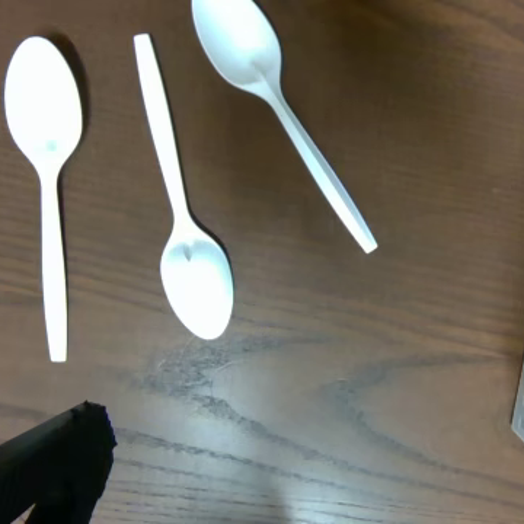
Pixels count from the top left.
Prompt: how far do I still have to push forward to be even with the white plastic utensil handle @ (51, 230)
Report lengths in millimetres.
Response: Roughly 163 mm ahead of the tips.

Prompt: Robot, how far forward along the approach axis is the white spoon @ (194, 262) from your fingertips (millimetres)?
Response: 163 mm along the approach axis.

Prompt: Left or right of the claw is the white plastic utensil handle @ (51, 230)?
Response: From what I can see, left.

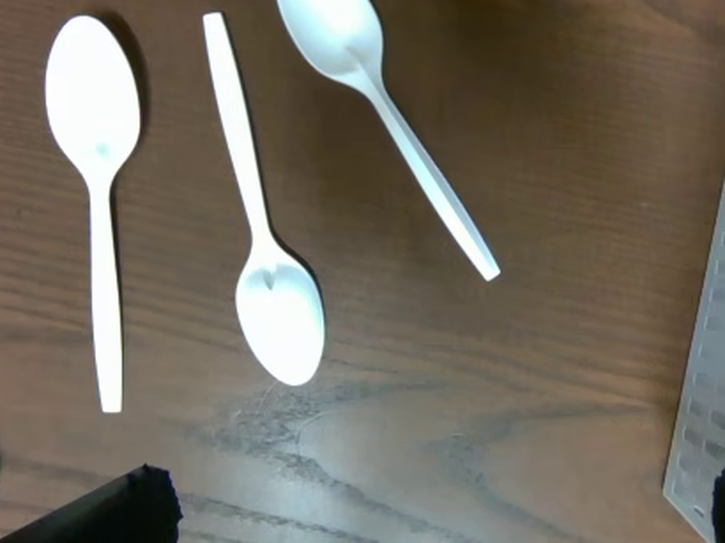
Prompt: how far do I still have to push forward to be even with the white plastic utensil handle @ (103, 250)
Report lengths in millimetres.
Response: Roughly 164 mm ahead of the tips.

Prompt: Robot, how far forward along the approach axis is the white spoon @ (276, 292) from your fingertips (millimetres)?
Response: 164 mm along the approach axis.

Prompt: Left or right of the claw is the white spoon @ (276, 292)?
Response: From what I can see, left.

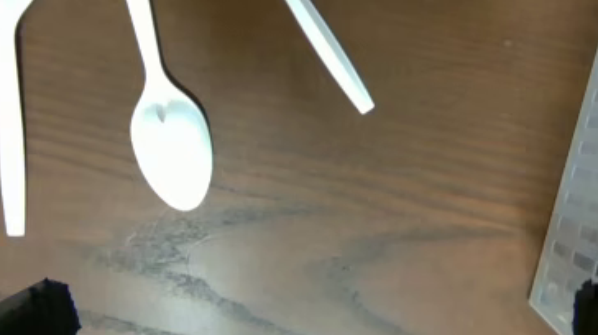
Prompt: how far do I still have to push forward to be even with the white plastic utensil handle @ (10, 107)
Report lengths in millimetres.
Response: Roughly 161 mm ahead of the tips.

Prompt: Robot, how far forward along the approach axis is the white spoon @ (168, 127) from your fingertips (millimetres)?
Response: 164 mm along the approach axis.

Prompt: Left or right of the claw is the white plastic utensil handle @ (10, 107)?
Response: From what I can see, left.

